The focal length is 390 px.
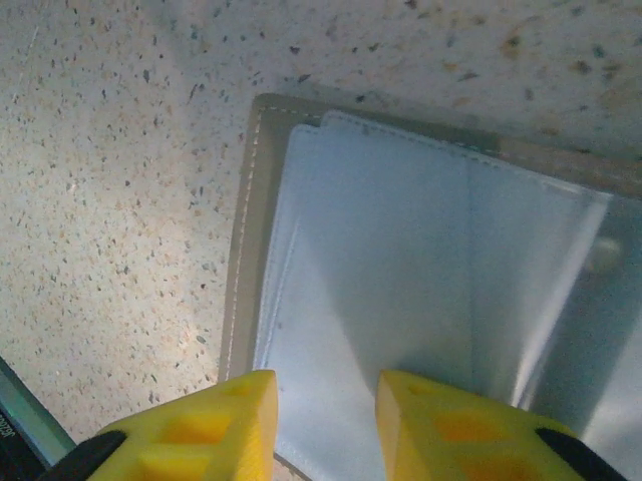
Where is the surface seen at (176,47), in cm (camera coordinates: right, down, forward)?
(-4.6, -6.3, 12.4)

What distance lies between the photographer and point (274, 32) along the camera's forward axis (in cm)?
10.2

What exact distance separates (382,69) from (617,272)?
2.43 inches

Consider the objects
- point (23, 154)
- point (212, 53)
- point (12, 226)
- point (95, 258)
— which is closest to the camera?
point (212, 53)

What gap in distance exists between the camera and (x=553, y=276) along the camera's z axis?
7.4 cm

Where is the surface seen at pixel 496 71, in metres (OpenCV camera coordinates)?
(0.034, -0.034, 0.075)

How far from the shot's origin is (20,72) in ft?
0.605

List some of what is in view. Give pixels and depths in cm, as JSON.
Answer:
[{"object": "wallet", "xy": [381, 271], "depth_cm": 9.2}]

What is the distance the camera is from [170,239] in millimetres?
139

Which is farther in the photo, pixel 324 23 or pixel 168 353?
pixel 168 353

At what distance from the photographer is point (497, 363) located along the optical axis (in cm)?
8.1

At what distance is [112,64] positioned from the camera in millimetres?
143

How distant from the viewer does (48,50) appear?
0.167 metres

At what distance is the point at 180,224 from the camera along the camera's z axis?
0.442ft

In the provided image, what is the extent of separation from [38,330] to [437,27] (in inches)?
9.64

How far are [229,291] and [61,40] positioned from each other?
0.130 m

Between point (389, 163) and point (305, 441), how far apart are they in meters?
0.082

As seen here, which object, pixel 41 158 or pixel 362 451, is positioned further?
pixel 41 158
